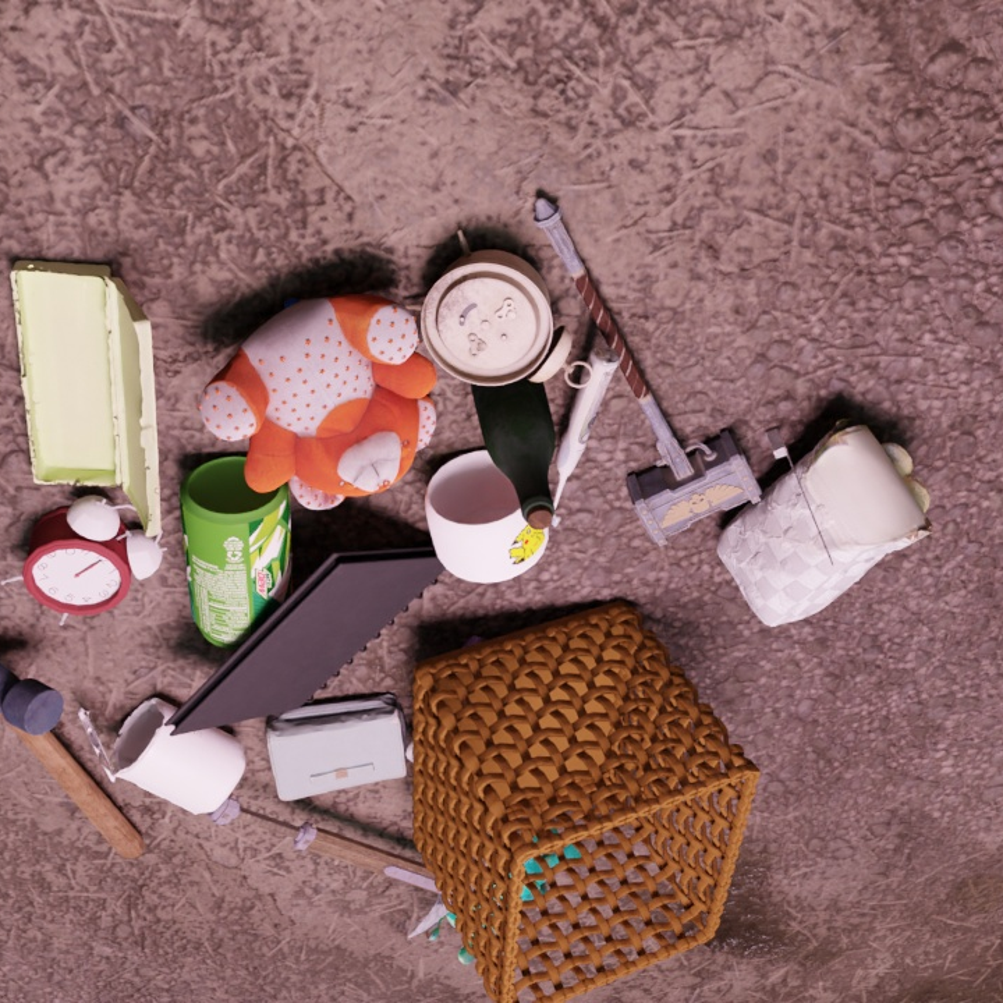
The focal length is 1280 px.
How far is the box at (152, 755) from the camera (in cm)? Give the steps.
Endpoints: (78, 711), (239, 782)
Real size ≈ 15.9 cm
Size in pixels = sqrt((239 - 78)^2 + (782 - 711)^2) = 176 px
Distance = focal length * real size / size in pixels = 1280 * 15.9 / 176 = 115.6 cm
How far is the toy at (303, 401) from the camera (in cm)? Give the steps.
Endpoints: (200, 404), (434, 406)
Real size ≈ 17.0 cm
Size in pixels = sqrt((434 - 200)^2 + (406 - 404)^2) = 234 px
Distance = focal length * real size / size in pixels = 1280 * 17.0 / 234 = 93.0 cm
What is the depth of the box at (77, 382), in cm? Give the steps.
Endpoints: (15, 263), (157, 536)
Real size ≈ 22.2 cm
Size in pixels = sqrt((157 - 15)^2 + (536 - 263)^2) = 308 px
Distance = focal length * real size / size in pixels = 1280 * 22.2 / 308 = 92.3 cm
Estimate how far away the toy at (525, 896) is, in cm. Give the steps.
Endpoints: (458, 957), (574, 845)
Real size ≈ 17.6 cm
Size in pixels = sqrt((574 - 458)^2 + (957 - 845)^2) = 161 px
Distance = focal length * real size / size in pixels = 1280 * 17.6 / 161 = 139.9 cm
